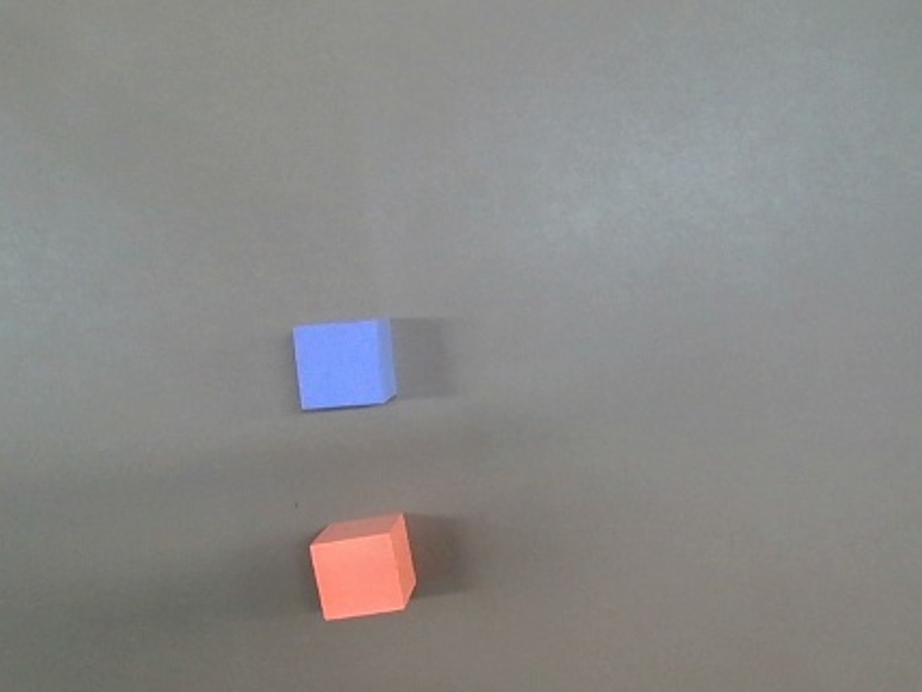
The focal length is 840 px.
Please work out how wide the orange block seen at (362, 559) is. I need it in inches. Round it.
Approx. 3in.

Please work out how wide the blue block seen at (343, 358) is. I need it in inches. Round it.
Approx. 3in.

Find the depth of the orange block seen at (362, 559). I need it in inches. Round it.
Approx. 24in.

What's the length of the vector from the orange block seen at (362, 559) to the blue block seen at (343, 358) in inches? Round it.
Approx. 6in.

